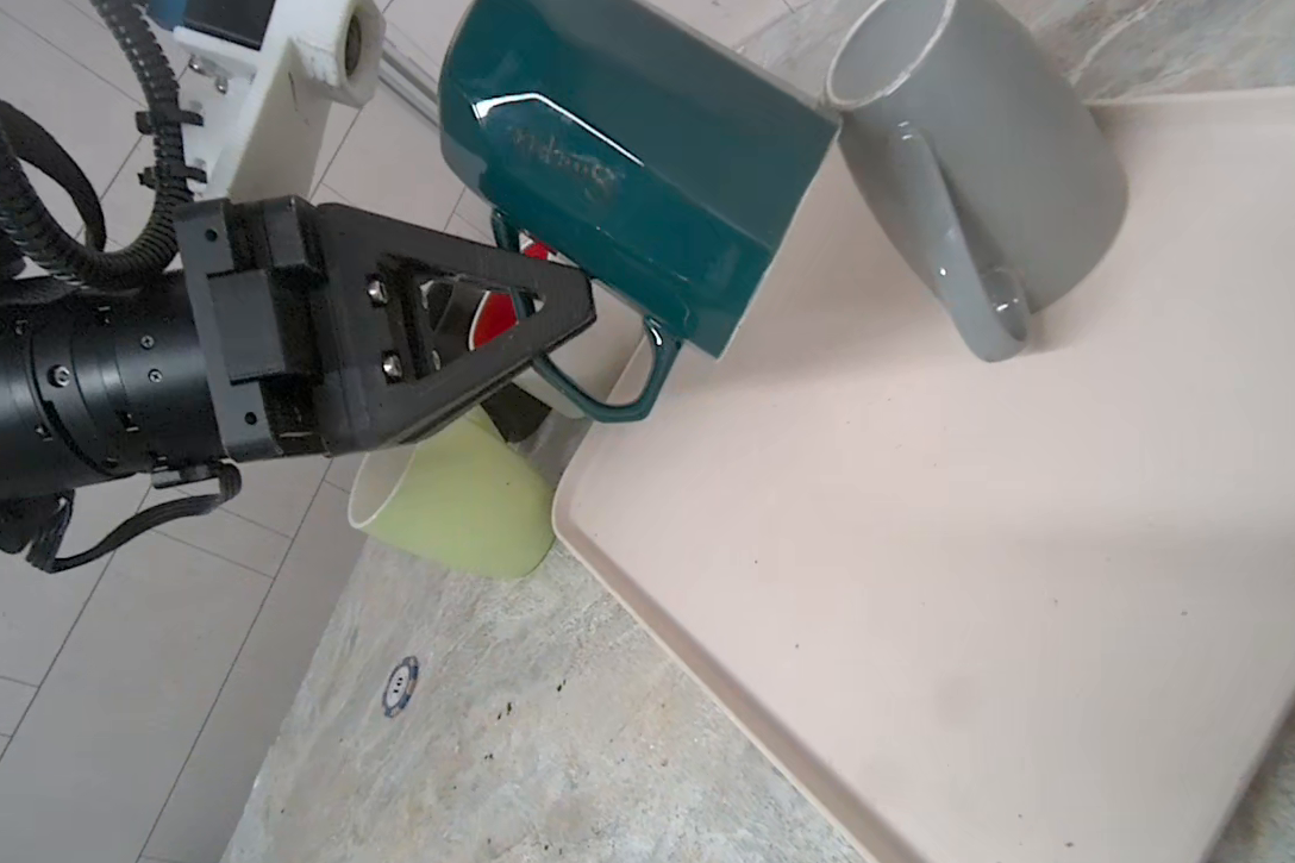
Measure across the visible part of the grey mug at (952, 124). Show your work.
Physical span ≈ 12.0 cm
Edges: (868, 9), (1072, 288)
Span in the image = √((1072 − 868)² + (288 − 9)²) = 346 px
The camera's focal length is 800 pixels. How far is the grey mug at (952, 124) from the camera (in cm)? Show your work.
Depth = focal length × physical span ÷ span in the image = 800 × 12.0 ÷ 346 = 27.7 cm
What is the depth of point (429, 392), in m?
0.243
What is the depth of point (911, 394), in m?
0.337
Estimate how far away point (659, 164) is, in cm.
23.3
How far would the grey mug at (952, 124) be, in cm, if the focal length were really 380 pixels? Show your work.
Depth = focal length × physical span ÷ span in the image = 380 × 12.0 ÷ 346 = 13.2 cm
